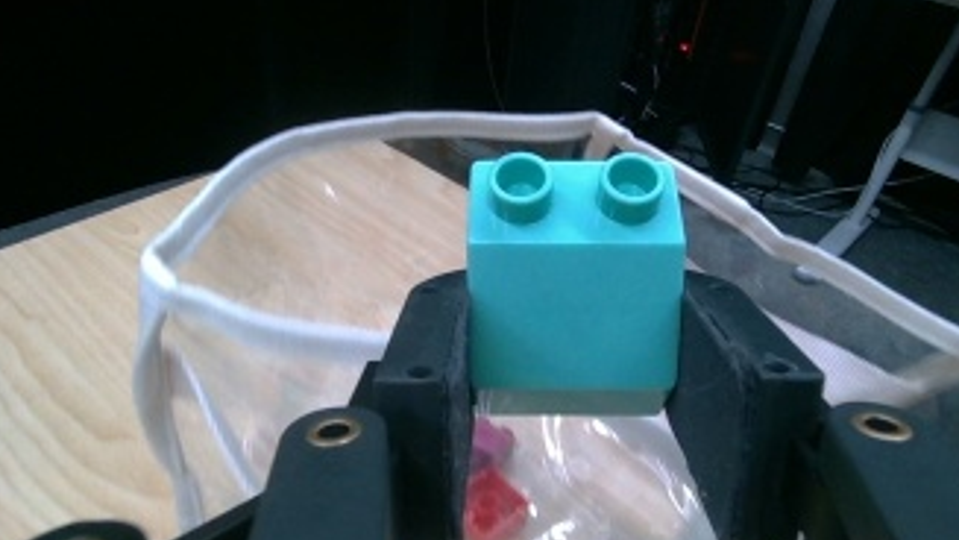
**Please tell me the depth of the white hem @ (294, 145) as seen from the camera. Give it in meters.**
Approximately 0.241 m.

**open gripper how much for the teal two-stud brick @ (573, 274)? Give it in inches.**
I'd put it at 1.3 in.

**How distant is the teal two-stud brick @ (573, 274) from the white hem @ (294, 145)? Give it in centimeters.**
roughly 18.0 cm

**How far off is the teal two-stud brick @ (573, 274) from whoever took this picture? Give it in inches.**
That's 3.7 in.

